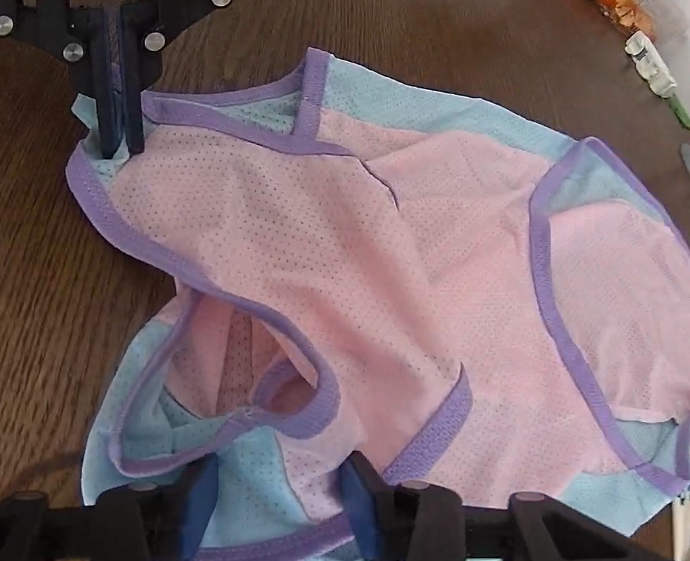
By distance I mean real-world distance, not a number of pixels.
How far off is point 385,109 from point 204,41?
10.2 centimetres

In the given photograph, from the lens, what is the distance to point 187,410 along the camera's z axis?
162mm

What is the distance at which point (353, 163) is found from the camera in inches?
8.92

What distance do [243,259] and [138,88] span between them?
73mm

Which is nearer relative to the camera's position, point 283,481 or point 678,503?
point 283,481

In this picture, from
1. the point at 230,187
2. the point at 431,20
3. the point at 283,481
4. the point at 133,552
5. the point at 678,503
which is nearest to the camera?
the point at 133,552

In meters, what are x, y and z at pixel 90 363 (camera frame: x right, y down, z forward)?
(-0.086, 0.027, 0.162)

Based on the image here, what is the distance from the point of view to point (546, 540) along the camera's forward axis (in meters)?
0.069

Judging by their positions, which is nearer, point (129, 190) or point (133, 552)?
point (133, 552)

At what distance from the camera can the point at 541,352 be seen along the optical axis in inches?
9.69

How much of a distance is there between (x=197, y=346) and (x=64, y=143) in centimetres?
10.8

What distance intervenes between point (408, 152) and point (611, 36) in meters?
0.522

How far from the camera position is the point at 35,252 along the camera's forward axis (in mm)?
169

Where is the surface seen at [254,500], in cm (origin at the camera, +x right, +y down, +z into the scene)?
(-2.7, 6.7, 14.9)

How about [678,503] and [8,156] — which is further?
[678,503]

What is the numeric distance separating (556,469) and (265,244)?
6.47 inches

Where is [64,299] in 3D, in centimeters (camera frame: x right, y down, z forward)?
(-9.8, 0.5, 16.7)

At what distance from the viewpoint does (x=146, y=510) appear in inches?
3.26

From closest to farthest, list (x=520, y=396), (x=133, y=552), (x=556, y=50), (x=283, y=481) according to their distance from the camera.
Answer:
(x=133, y=552) → (x=283, y=481) → (x=520, y=396) → (x=556, y=50)

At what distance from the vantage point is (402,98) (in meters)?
0.281

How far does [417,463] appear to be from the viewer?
0.163 meters

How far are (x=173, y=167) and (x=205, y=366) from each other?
0.270 feet

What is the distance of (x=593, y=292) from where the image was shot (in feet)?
0.955
